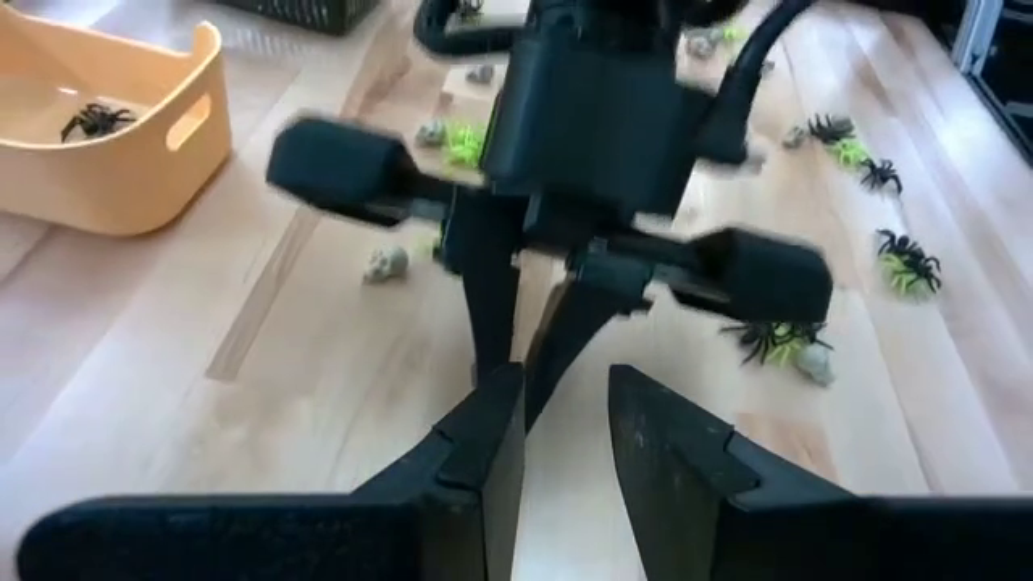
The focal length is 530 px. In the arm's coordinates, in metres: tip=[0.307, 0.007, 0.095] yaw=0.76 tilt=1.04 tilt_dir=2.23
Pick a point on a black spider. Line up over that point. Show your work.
Black spider: pixel (97, 118)
Going straight down, the gripper lands at: (503, 525)
Error right in the image: about -0.217 m
Error up in the image: about 0.184 m
Image right, in the arm's axes = (cos(yaw), sin(yaw)) = (cos(0.76), sin(0.76)) = (0.725, 0.689)
Image up, in the arm's axes = (-sin(yaw), cos(yaw)) = (-0.689, 0.725)
Move = error right * image right + error up * image up = -0.217 * (0.725, 0.689) + 0.184 * (-0.689, 0.725) = (-0.284, -0.016) m
Target = tip + move = (0.307, 0.007) + (-0.284, -0.016) = (0.023, -0.009) m
Distance to move = sqrt((-0.284)^2 + (-0.016)^2) = 0.284 m
Lined up to begin with (within 0.02 m)? 0.284 >= 0.02, so no
